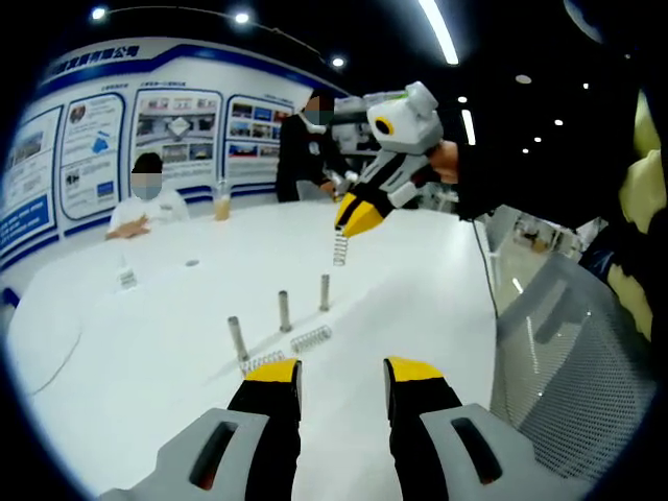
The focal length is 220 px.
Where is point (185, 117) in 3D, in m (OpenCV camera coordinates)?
(-1.457, -1.321, 1.401)

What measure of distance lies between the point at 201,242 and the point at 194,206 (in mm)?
1703

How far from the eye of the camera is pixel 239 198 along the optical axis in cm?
228.4

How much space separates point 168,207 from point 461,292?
145.4 centimetres

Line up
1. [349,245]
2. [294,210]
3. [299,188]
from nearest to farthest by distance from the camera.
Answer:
1. [349,245]
2. [294,210]
3. [299,188]

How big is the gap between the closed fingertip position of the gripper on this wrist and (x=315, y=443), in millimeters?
106

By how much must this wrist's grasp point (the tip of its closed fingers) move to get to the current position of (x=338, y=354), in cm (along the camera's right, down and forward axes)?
(-0.4, 5.9, 13.3)

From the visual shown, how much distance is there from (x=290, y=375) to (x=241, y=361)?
0.175 m

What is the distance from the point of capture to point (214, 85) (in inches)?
58.00

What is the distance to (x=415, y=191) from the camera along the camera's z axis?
231 mm

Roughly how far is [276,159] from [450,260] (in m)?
2.559

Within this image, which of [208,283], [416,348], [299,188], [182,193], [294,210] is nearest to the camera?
[416,348]

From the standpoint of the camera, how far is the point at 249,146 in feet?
7.066

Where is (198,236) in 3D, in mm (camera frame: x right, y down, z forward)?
(-478, -69, 645)

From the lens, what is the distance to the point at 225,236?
2.145 feet

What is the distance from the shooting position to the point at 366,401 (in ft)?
0.609

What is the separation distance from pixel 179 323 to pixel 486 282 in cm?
63.5

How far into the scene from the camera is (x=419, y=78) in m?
2.744

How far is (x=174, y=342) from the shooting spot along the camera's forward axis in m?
0.217

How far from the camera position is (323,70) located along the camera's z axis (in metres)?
2.492

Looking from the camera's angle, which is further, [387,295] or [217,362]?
[387,295]

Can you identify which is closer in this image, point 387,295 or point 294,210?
point 387,295

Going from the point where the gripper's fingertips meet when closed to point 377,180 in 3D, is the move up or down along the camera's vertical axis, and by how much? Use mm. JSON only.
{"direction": "up", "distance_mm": 156}

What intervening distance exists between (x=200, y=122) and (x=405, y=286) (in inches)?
91.75

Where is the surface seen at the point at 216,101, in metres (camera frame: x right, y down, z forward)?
(-1.251, -1.584, 1.588)

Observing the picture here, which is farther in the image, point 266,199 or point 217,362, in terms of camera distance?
point 266,199

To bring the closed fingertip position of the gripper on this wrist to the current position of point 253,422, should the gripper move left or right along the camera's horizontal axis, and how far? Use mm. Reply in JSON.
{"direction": "left", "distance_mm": 31}
